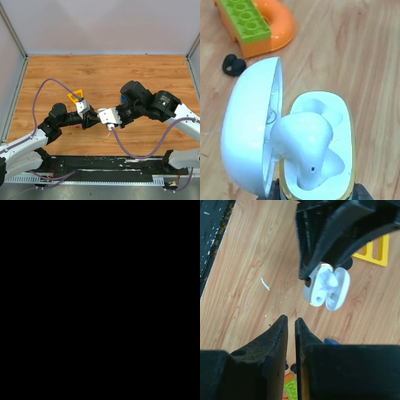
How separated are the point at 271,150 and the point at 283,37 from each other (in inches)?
13.61

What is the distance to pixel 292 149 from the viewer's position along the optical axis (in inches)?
4.29

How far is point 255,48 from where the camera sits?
1.417ft

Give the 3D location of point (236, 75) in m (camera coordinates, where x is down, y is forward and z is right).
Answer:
(-0.024, 0.422, -0.065)

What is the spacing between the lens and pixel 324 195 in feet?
0.358

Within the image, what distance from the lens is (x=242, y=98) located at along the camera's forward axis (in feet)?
0.376

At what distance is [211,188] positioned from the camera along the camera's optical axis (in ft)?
1.105

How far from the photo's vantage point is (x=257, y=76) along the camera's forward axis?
0.401 ft

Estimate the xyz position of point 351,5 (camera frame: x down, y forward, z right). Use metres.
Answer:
(-0.119, 0.518, 0.066)

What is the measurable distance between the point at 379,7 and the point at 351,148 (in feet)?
1.404

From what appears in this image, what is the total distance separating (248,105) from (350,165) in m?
0.035

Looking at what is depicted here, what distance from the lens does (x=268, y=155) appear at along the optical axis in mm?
111

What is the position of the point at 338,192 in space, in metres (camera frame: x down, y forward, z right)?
(0.026, 0.110, 0.011)

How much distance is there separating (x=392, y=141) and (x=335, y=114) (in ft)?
0.856

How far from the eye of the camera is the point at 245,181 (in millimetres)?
105

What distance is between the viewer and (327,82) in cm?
42.7

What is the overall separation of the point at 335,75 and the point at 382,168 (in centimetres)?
12.2
